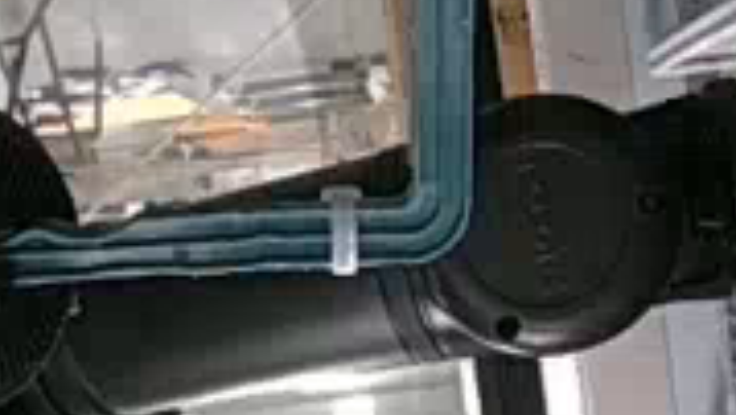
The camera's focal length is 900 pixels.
Prompt: Which one is closer up, point (606, 236) or point (59, 117)?
Response: point (606, 236)

Prompt: Need depth of point (598, 203) from the camera.
Response: 24 cm

Prompt: how far away is point (528, 178) from the camera in this shot
Response: 24 cm

